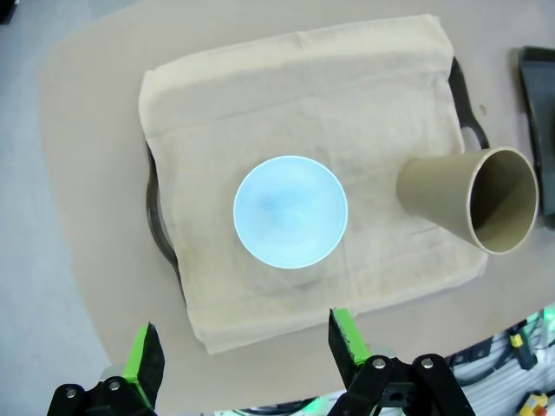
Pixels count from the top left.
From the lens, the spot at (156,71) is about 13.4 inches away.
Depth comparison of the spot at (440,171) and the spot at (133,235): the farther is the spot at (133,235).
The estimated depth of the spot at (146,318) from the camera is 15.3 inches.
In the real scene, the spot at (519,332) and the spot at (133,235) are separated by 31.0 inches, point to point.
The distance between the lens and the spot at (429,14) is 12.9 inches.
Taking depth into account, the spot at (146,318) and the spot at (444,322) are 16.6 inches apart.
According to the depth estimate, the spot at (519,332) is 20.2 inches from the camera.
